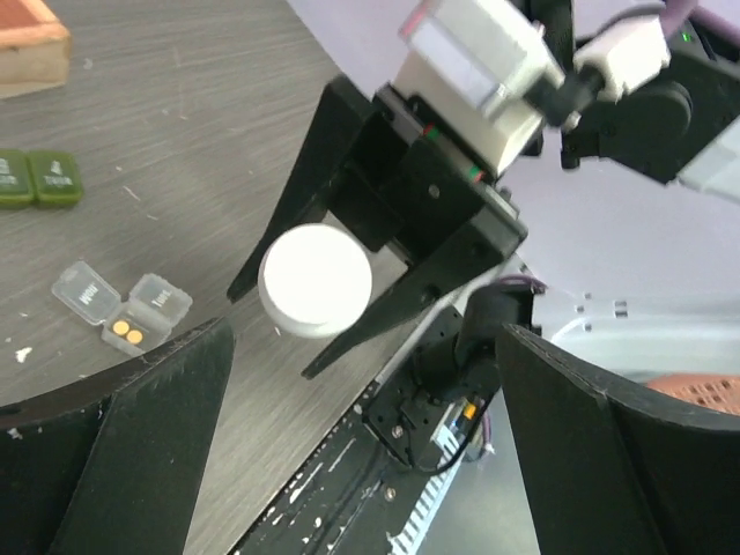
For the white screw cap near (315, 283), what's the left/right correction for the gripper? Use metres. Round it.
It's 0.02 metres left.
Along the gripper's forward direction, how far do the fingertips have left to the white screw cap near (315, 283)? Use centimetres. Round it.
Roughly 3 centimetres ahead of the tips.
